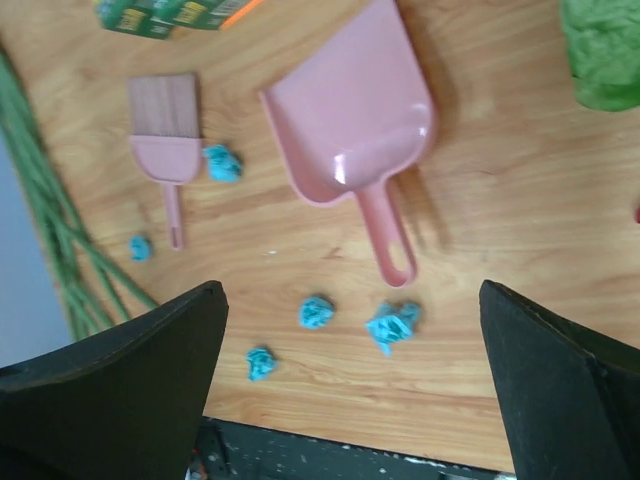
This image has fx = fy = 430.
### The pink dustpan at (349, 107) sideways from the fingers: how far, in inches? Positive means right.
+0.1

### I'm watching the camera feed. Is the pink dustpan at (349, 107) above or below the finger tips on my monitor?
above

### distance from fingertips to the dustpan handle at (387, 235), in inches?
7.0

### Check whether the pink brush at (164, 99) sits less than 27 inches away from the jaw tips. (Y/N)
Y

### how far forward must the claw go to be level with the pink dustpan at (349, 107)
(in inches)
8.8

